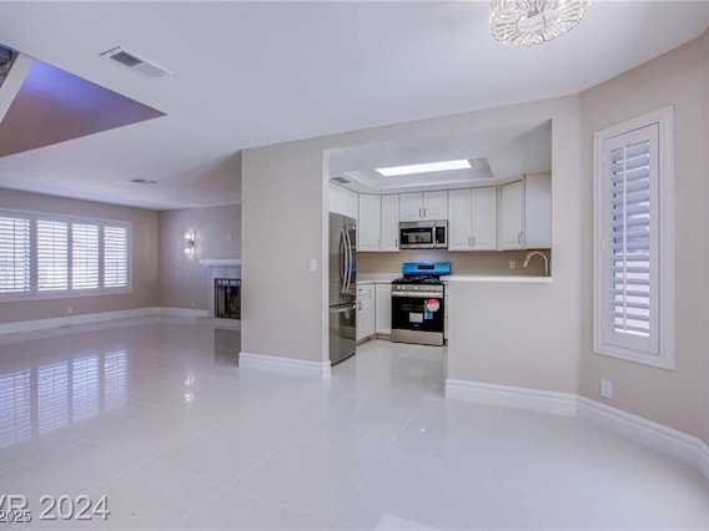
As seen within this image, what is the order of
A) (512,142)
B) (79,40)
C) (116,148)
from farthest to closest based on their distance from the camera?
(116,148)
(512,142)
(79,40)

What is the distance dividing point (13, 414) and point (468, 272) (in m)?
5.57

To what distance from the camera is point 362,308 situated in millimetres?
5413

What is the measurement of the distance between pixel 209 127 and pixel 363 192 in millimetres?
2900

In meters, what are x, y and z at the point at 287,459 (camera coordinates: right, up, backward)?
(-0.40, -1.18, -2.18)

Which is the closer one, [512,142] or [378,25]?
[378,25]

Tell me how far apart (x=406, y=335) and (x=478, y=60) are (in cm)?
397

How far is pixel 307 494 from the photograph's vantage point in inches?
72.7

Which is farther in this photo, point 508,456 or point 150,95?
point 150,95

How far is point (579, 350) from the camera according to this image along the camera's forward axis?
277 cm

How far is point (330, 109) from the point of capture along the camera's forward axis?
10.1 ft

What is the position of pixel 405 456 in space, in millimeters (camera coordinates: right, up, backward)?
(313, -1181, -2209)

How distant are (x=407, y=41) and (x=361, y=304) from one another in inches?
149

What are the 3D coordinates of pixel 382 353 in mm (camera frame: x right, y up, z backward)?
(384, -1195, -4870)

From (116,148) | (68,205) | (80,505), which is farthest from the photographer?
(68,205)

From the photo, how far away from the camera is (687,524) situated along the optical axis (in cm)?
162

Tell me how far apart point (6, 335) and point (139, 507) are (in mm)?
6372

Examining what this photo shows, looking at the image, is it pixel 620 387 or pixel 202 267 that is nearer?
pixel 620 387

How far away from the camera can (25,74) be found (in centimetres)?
233

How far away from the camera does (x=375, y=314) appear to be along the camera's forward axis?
18.9ft

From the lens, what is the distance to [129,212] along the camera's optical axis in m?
8.30

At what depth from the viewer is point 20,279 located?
257 inches

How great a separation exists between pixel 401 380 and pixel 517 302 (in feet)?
4.74
